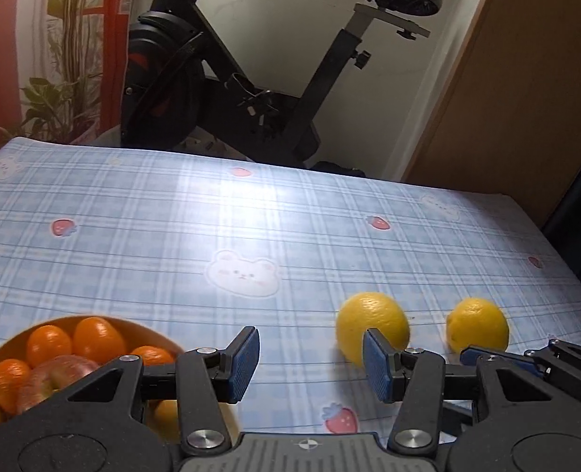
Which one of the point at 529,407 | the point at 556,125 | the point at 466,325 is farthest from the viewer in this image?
the point at 556,125

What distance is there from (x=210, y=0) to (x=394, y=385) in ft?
4.515

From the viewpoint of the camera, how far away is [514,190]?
593mm

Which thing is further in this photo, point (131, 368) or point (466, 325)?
point (466, 325)

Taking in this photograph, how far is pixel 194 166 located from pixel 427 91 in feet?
2.424

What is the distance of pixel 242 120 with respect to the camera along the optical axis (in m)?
1.059

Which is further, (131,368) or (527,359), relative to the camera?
(527,359)

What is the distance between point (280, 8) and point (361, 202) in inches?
38.51

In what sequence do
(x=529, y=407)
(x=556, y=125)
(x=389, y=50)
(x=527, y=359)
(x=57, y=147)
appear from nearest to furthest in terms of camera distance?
(x=529, y=407) → (x=527, y=359) → (x=57, y=147) → (x=556, y=125) → (x=389, y=50)

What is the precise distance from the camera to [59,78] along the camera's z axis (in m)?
0.690

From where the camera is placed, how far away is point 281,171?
0.456m

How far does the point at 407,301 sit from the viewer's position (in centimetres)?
32.9

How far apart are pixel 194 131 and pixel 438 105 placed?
85.0 cm

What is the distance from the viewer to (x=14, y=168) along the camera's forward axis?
34.3cm

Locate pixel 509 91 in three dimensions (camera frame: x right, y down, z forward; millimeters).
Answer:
(376, -259, 492)

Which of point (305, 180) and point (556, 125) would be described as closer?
point (305, 180)

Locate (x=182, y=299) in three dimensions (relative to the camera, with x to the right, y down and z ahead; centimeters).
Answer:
(-8.8, 5.0, 27.5)

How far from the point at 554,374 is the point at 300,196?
0.328 m

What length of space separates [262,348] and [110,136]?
1026mm

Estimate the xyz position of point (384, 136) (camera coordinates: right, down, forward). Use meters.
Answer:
(0.341, -0.369, 1.236)

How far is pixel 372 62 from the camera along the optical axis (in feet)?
3.549

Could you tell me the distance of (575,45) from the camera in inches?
15.47

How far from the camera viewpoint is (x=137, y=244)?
30.6 centimetres
